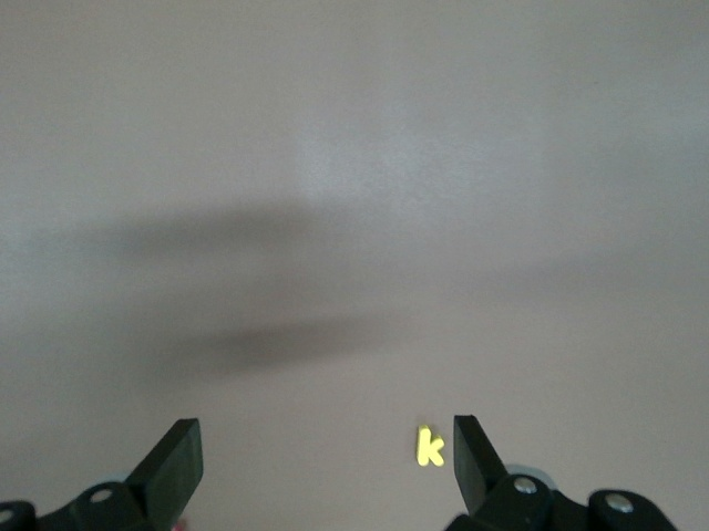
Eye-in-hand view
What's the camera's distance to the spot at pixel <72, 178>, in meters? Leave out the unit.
0.307

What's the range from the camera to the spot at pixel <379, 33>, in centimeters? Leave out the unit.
31.2

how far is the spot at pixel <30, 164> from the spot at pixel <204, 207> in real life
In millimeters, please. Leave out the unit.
124

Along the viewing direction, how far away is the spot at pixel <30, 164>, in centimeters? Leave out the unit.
30.3

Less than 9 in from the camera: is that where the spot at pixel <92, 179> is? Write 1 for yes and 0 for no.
0

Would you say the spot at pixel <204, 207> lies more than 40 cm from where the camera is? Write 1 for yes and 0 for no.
0

